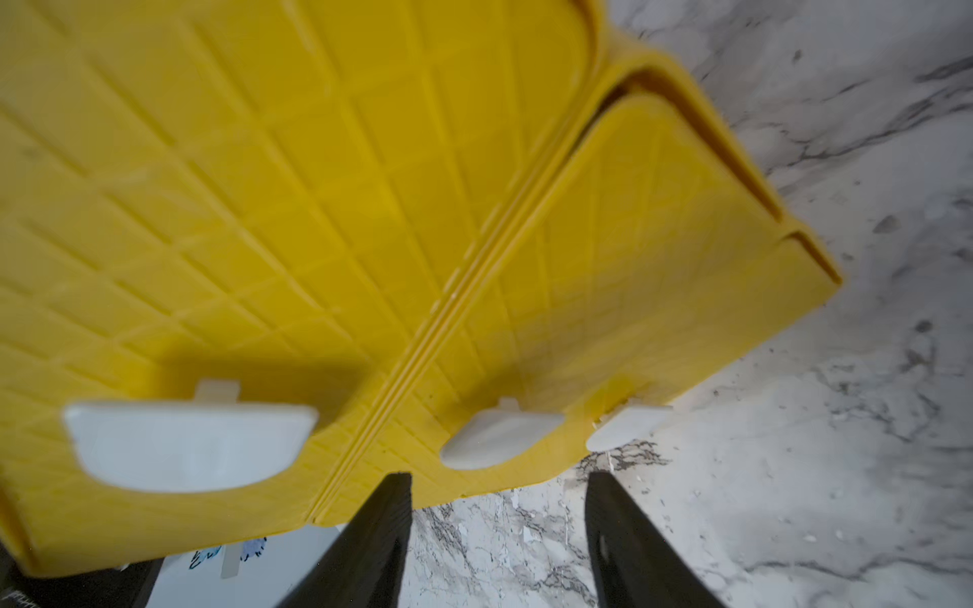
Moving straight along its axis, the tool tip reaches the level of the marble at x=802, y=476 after 1.2in.
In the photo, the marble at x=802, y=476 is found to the right of the gripper.
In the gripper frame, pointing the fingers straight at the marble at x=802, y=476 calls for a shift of 4.8in to the right and 1.2in down.
